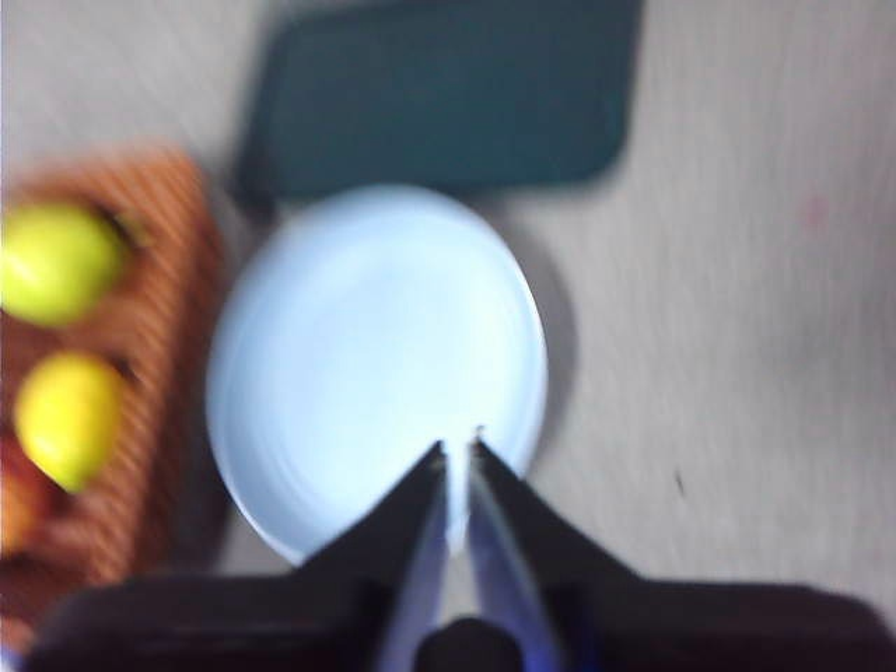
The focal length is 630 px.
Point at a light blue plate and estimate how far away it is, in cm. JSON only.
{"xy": [381, 335], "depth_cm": 35.1}
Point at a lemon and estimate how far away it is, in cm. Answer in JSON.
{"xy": [66, 413], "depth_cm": 36.3}
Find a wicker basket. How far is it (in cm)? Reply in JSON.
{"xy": [126, 328], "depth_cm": 41.8}
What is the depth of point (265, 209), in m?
0.40
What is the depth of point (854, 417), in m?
0.25
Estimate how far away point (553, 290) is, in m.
0.32
